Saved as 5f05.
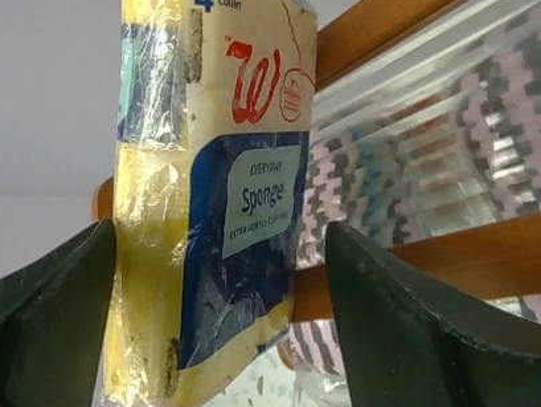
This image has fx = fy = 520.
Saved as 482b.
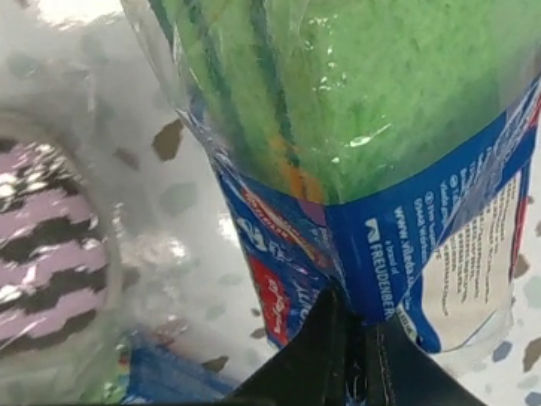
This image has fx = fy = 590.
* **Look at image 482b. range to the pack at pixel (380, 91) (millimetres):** 95
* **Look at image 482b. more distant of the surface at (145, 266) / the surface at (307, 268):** surface at (145, 266)
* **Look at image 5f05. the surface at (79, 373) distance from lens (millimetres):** 112
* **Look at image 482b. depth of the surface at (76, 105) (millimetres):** 271
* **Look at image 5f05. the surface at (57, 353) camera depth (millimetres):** 96
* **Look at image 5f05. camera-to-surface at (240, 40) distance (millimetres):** 132
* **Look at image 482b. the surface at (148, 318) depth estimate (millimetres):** 300
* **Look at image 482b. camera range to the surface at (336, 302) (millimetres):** 129
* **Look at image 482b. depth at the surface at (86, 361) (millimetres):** 263
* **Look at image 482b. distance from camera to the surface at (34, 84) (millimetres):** 266
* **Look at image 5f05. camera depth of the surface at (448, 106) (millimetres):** 248
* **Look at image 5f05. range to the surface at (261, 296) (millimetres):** 168
